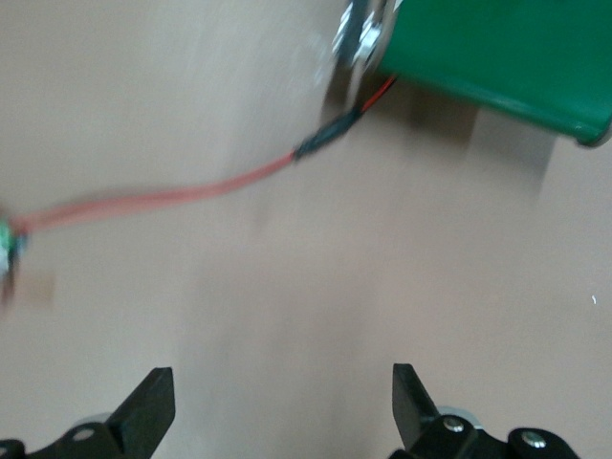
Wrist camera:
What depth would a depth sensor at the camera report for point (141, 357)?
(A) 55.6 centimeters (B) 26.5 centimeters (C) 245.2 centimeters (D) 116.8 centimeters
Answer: (B) 26.5 centimeters
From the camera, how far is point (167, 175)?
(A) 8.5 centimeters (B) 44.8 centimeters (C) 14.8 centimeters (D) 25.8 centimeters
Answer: (D) 25.8 centimeters
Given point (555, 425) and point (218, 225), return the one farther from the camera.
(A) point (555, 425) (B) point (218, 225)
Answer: (A) point (555, 425)
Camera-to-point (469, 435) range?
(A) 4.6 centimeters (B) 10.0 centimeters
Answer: (B) 10.0 centimeters
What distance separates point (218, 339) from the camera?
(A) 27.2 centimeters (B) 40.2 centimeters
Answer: (A) 27.2 centimeters
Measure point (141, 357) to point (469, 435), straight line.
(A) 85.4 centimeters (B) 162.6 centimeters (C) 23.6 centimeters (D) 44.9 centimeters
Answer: (C) 23.6 centimeters
